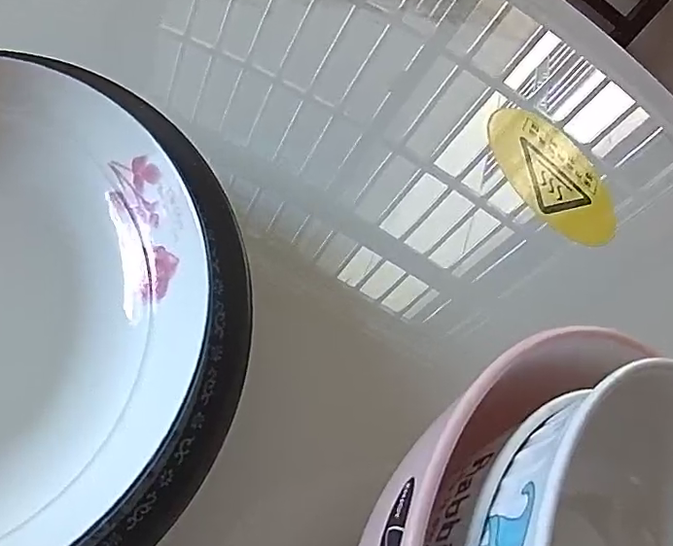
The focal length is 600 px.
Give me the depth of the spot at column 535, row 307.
about 261 millimeters
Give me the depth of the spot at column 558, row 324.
about 263 millimeters
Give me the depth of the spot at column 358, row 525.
about 174 millimeters
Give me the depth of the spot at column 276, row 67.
about 272 millimeters
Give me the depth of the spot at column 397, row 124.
about 284 millimeters
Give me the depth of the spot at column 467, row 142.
about 303 millimeters
